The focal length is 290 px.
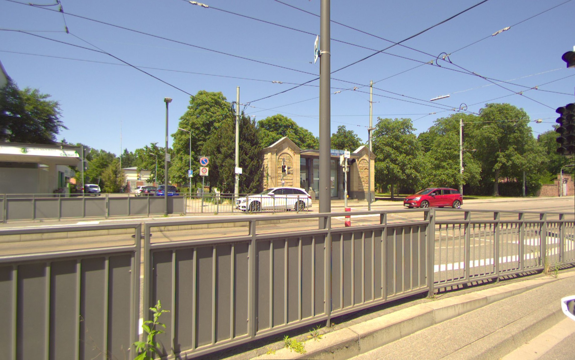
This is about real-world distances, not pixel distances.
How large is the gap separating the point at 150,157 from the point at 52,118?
35.3m

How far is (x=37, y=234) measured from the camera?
26.4 feet

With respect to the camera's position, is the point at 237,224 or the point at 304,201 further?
the point at 304,201

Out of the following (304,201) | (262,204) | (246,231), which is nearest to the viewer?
(246,231)

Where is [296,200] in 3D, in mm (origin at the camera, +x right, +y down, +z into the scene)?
(430, 1055, 17609)

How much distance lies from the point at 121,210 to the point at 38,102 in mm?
22262

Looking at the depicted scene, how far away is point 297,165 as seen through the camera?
83.1 feet

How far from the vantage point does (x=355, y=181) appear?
29.0m

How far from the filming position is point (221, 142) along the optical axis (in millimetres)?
24333

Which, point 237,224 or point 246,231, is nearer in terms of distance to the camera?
point 246,231

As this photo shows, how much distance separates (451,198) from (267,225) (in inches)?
626

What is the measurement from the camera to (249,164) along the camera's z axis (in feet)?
78.0

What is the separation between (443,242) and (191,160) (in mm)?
32882

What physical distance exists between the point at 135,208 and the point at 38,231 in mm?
3762

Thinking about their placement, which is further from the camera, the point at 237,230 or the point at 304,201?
the point at 304,201

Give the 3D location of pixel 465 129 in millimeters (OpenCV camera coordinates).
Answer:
(29945, -8564, 50257)

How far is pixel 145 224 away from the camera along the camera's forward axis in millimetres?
9426

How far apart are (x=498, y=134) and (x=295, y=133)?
32.4m

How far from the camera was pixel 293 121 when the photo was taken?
149 feet

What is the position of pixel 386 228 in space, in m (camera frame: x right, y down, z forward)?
(3.32, 1.54, 10.16)

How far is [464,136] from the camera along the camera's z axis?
161ft

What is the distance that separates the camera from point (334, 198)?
90.0 feet

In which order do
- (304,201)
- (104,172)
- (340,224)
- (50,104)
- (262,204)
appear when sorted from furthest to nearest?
(104,172)
(50,104)
(304,201)
(262,204)
(340,224)
